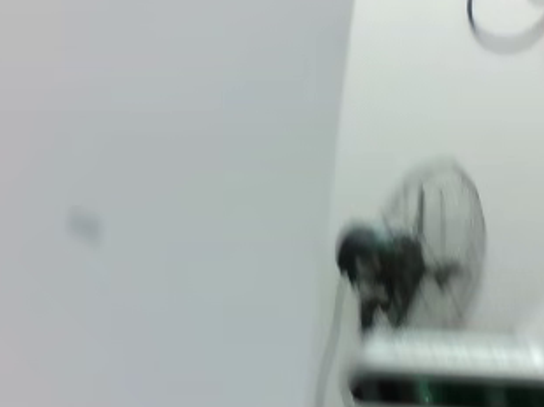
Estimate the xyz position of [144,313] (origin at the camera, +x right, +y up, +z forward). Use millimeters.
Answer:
(-104, -90, 865)

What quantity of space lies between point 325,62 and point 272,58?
4.2 cm

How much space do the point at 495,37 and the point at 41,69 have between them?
1.157 meters

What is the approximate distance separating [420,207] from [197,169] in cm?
104.0

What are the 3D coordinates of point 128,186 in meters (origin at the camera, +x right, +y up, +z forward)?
(-0.116, 0.014, 0.866)

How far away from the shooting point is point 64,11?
2.858 feet

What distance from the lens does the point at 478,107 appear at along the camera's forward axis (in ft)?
6.165

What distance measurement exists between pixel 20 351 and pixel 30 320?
2.8cm

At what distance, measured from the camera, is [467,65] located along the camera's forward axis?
188.1 cm

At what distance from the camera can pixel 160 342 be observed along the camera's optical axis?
2.837 ft

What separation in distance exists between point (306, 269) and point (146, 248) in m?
0.131

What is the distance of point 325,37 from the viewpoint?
0.864 m

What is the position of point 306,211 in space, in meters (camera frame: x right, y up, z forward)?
(0.028, -0.006, 0.863)

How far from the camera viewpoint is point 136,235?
0.865 m

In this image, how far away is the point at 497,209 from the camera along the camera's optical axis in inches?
74.27

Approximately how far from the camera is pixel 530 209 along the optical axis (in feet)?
6.176

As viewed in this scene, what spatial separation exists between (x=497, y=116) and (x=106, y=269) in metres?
1.158

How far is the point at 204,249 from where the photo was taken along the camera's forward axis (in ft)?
2.840
